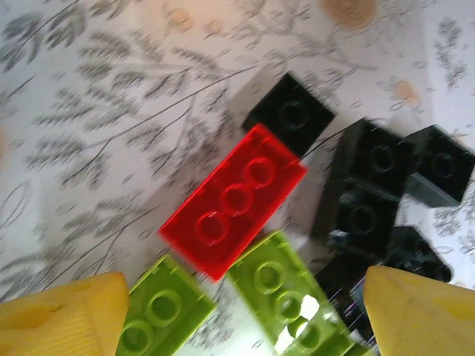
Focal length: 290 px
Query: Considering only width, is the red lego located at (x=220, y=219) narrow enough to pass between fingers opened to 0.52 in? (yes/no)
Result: no
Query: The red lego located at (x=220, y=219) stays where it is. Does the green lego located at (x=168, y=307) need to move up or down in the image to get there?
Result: up
